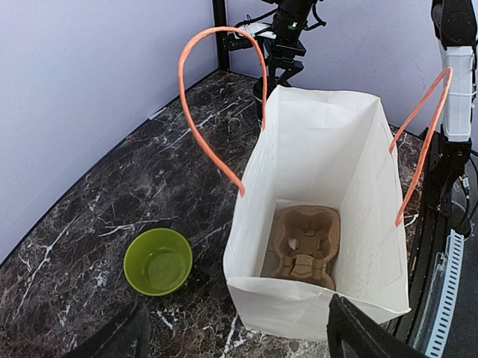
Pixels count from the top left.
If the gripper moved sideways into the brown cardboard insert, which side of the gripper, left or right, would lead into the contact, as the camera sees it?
right
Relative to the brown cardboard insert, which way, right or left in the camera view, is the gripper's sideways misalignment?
left
